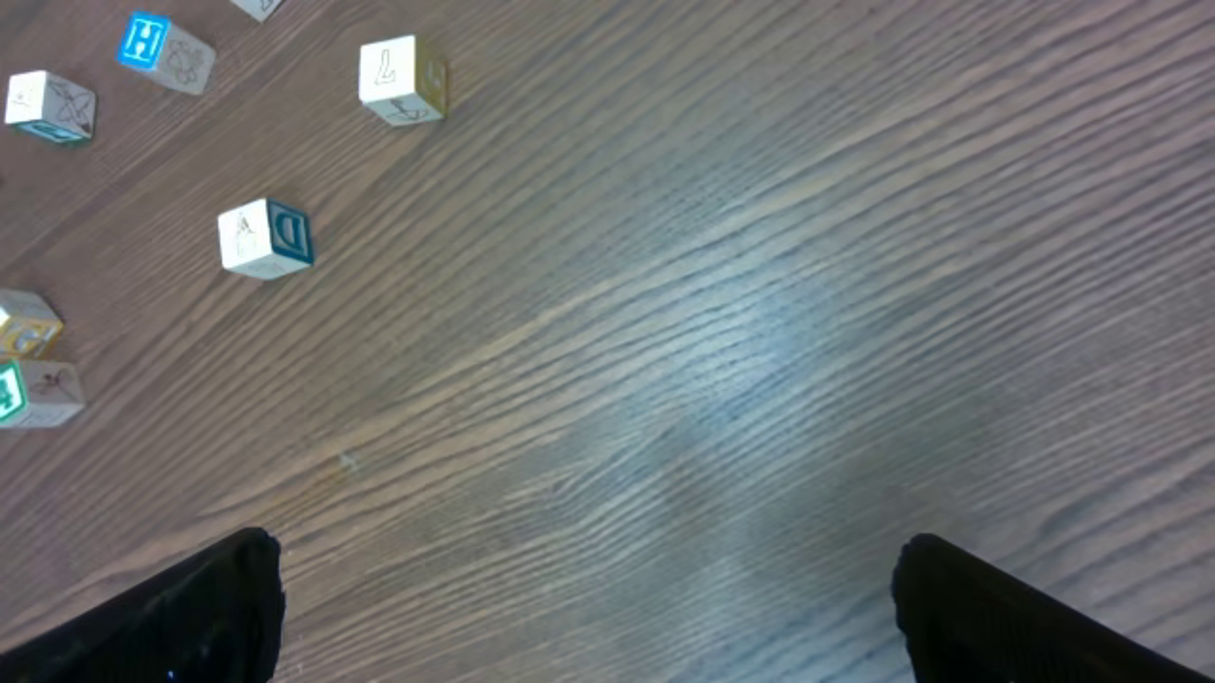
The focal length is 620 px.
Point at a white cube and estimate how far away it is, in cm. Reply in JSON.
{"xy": [403, 69], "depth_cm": 29.1}
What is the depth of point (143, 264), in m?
0.364
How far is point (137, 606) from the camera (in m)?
0.068
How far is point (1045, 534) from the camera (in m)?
0.225
